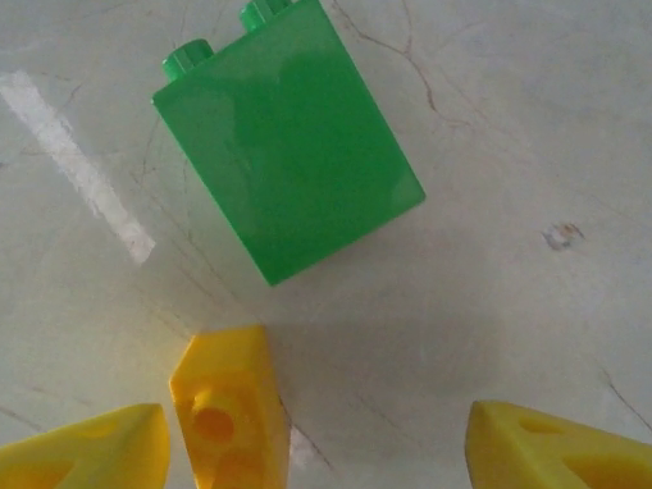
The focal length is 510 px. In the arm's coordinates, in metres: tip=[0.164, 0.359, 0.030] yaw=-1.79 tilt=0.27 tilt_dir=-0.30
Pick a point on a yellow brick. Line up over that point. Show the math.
Yellow brick: pixel (224, 384)
Going straight down, the gripper lands at: (313, 387)
Offset right in the picture: about -0.016 m
Offset up in the picture: about 0.011 m
Picture right, in the arm's axes = (cos(yaw), sin(yaw)) = (cos(-1.79), sin(-1.79)) = (-0.217, -0.976)
Picture up, in the arm's axes = (-sin(yaw), cos(yaw)) = (0.976, -0.217)
Move = offset right * picture right + offset up * picture up = -0.016 * (-0.217, -0.976) + 0.011 * (0.976, -0.217) = (0.014, 0.013) m
New position = tip + move = (0.164, 0.359) + (0.014, 0.013) = (0.178, 0.372) m
Length of the move = sqrt(0.014^2 + 0.013^2) = 0.019 m
Lined up before moving (within 0.02 m)? 0.019 < 0.02, so yes
